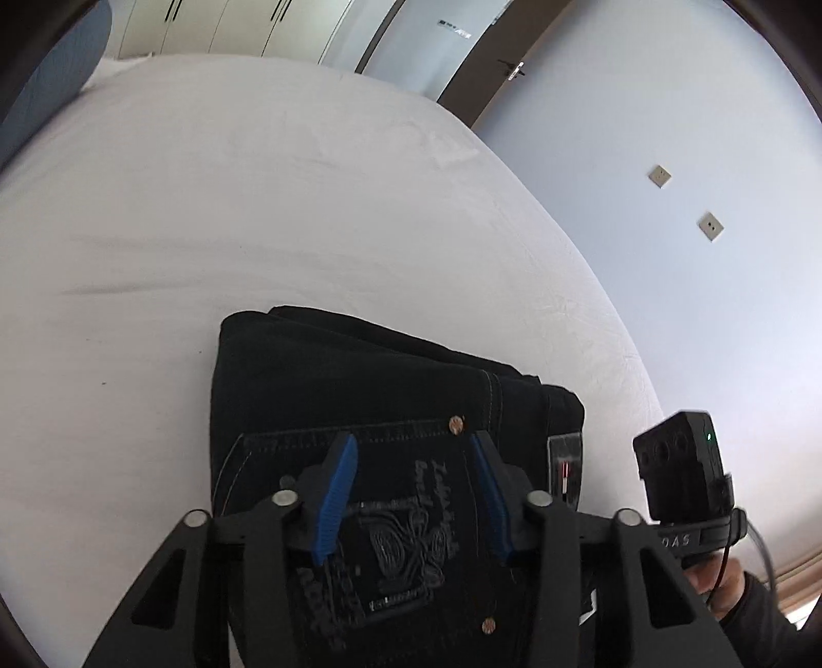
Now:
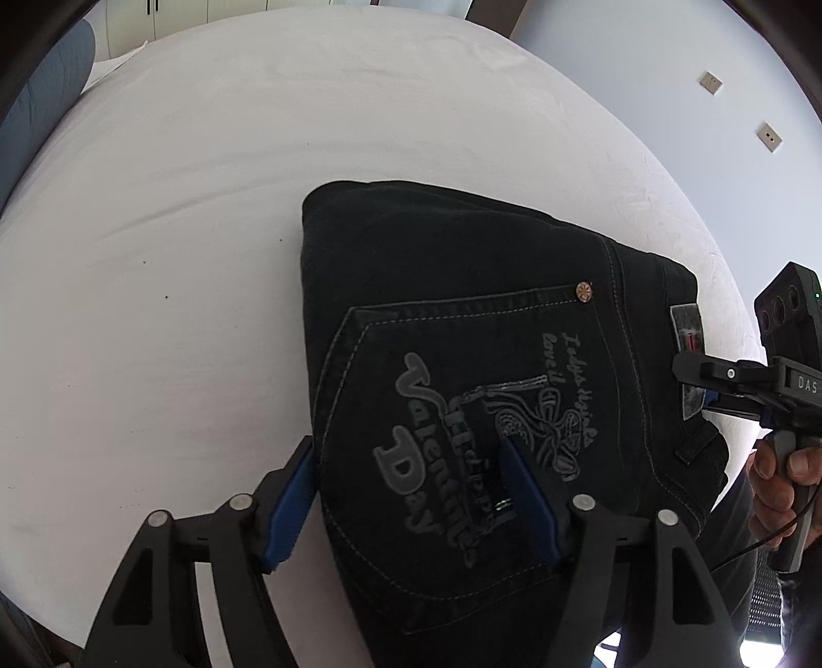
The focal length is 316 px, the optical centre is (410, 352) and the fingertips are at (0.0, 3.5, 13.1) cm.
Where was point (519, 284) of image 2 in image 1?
[397, 416]
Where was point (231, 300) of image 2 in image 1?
[156, 402]
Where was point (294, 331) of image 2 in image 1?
[201, 441]
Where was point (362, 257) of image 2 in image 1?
[259, 394]
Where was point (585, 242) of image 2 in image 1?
[465, 378]
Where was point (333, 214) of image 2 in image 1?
[240, 346]
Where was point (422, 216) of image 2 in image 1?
[314, 358]
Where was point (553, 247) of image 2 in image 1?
[433, 384]
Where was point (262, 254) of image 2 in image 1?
[183, 362]
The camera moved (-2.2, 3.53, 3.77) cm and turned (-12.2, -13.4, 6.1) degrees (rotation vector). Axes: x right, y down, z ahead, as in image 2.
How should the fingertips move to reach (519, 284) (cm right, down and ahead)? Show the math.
Match in image 1: (397, 416)
Lens distortion: too large to triangulate
Depth by eye ≈ 14.8 cm
Right of the camera ≈ 5.4 cm
Down from the camera ≈ -3.4 cm
Offset = (right, down, depth) - fingertips = (5.4, -3.4, 14.8) - (0.0, 3.5, 13.1) = (5.4, -6.9, 1.7) cm
Is that point where the fingertips would close? no
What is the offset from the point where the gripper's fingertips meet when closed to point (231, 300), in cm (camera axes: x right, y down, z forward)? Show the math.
Match in image 1: (156, 402)
Lens distortion: too large to triangulate
Depth by eye ≈ 15.0 cm
Right of the camera ≈ -9.7 cm
Down from the camera ≈ -2.8 cm
Offset = (right, down, depth) - fingertips = (-9.7, -2.8, 15.0) - (0.0, 3.5, 13.1) = (-9.7, -6.3, 1.9) cm
Is that point where the fingertips would close? no
